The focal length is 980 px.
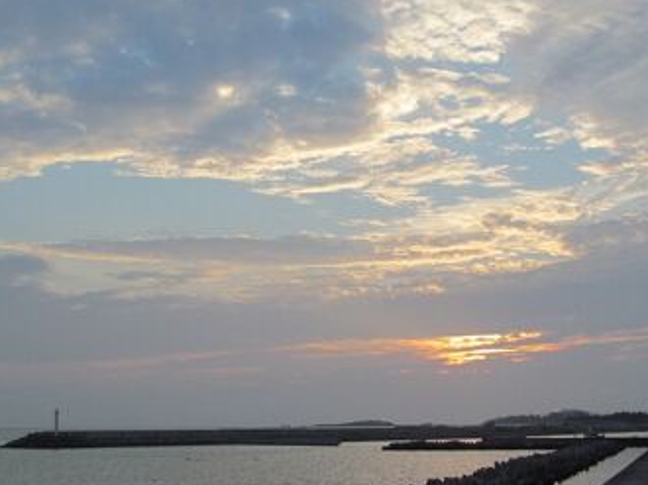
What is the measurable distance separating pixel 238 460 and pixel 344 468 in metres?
14.8

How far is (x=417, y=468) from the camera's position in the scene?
54.4 metres

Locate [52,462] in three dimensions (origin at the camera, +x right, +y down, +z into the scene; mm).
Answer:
(-19793, 16140, 72381)

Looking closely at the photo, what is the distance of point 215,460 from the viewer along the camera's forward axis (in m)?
69.6

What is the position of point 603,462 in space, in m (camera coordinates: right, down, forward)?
(14.92, 11.77, 51.15)

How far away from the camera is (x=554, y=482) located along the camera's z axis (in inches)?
1432

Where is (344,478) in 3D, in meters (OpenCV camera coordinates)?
(1.00, 11.21, 46.16)

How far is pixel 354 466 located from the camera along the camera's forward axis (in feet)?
191

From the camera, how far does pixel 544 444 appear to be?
7546 centimetres

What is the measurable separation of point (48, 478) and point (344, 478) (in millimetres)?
15982

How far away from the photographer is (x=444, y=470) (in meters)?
50.7

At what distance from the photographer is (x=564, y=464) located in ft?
135

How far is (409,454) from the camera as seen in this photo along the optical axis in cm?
7631

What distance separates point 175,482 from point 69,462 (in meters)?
29.6

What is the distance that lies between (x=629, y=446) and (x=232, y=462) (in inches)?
1113

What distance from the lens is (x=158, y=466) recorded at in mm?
61842
